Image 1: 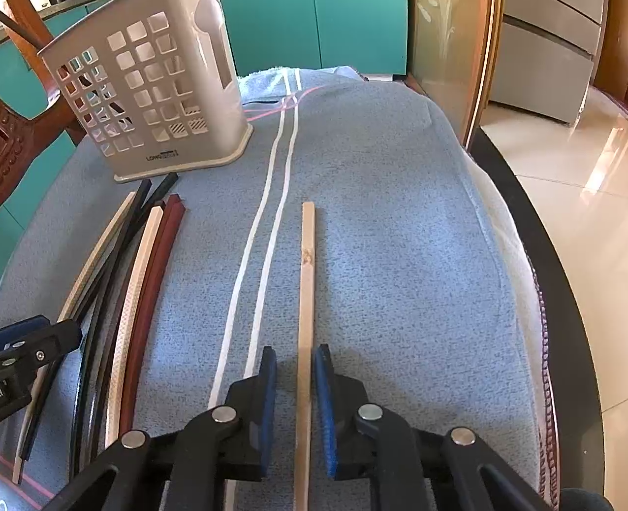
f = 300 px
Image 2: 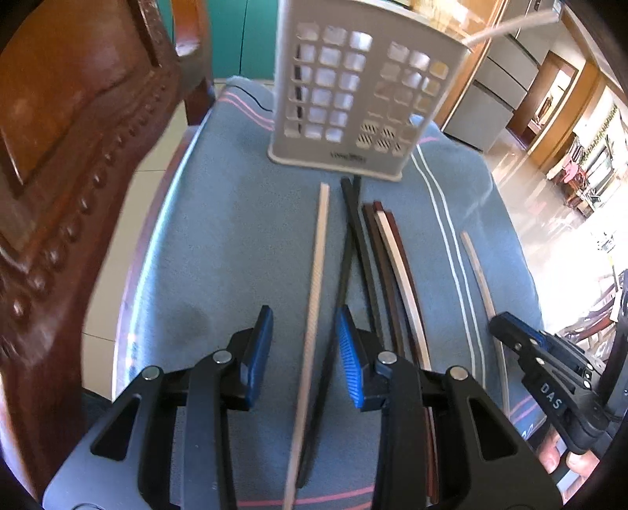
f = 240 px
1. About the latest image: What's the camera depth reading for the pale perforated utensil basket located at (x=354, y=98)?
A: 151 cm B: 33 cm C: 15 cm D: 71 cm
C: 15 cm
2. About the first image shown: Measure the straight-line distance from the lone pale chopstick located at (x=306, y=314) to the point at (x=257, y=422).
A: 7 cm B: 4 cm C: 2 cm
A: 7 cm
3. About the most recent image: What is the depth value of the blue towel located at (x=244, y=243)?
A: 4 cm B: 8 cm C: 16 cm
C: 16 cm
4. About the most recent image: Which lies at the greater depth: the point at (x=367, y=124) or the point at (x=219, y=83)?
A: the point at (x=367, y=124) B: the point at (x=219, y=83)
B: the point at (x=219, y=83)
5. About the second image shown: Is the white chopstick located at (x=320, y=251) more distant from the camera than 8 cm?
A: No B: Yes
B: Yes
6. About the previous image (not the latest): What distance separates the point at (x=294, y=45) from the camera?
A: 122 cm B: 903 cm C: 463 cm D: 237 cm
A: 122 cm
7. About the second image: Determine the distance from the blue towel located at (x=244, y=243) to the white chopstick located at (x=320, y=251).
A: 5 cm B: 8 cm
A: 5 cm
